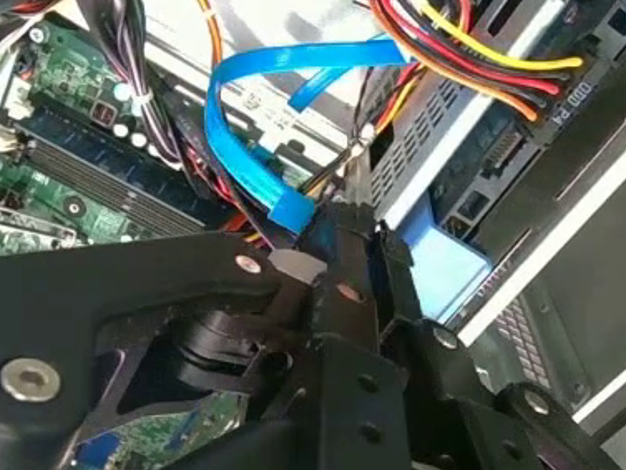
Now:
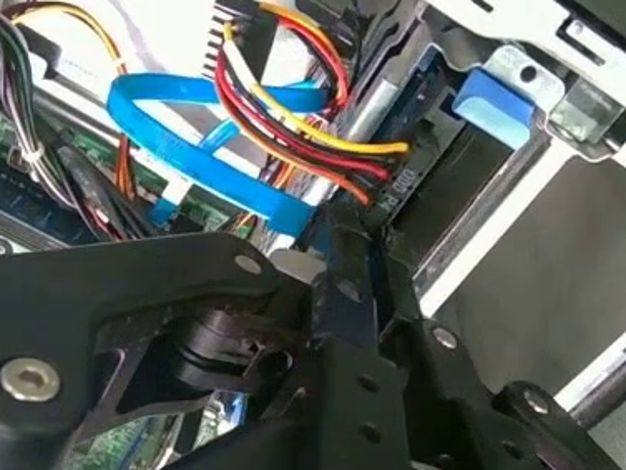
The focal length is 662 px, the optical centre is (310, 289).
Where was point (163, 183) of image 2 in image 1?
[257, 132]
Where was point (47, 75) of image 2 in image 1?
hidden
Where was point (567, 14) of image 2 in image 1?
out of view
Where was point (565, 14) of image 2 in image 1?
out of view
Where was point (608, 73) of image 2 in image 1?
out of view
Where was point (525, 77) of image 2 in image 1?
out of view
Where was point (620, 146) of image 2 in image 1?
out of view
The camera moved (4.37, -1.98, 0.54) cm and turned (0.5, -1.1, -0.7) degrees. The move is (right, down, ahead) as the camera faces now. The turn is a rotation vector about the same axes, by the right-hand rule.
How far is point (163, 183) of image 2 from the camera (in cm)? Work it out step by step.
In image 1: (257, 132)
Lens distortion: small
With the camera's turn undone = (257, 132) rotated by (-0.5, 1.1, 0.7) degrees = (272, 138)
Disparity in x = 272 - 163 = 109 px
Pixels from centre = 272 - 310 = -38 px
Depth = (focal length * move right - pixels from centre * move ahead) / disparity = (662 * 4.37 - (-38) * 0.54) / 109 = (2892.94 - (-20.52)) / 109 = 2913.46 / 109 = 26.7 cm
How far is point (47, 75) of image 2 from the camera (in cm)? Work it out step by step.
In image 1: hidden, so can't triangulate
Depth by eye ≈ 29.6 cm
